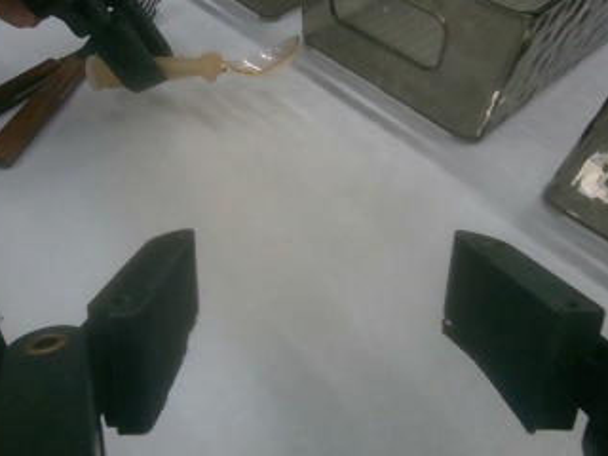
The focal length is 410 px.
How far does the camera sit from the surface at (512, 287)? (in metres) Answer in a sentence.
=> The range from the camera to the surface at (512, 287) is 0.080 metres.
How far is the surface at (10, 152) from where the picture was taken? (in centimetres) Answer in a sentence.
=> The surface at (10, 152) has a depth from the camera of 23.1 centimetres.
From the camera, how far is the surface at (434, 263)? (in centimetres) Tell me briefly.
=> The surface at (434, 263) sits 19.8 centimetres from the camera.
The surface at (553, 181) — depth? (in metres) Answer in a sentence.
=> From the lens, the surface at (553, 181) is about 0.210 metres away.
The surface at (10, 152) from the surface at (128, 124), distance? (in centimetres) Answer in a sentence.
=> The actual distance between the surface at (10, 152) and the surface at (128, 124) is close to 6.8 centimetres.
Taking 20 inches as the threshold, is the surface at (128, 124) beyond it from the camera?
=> No.
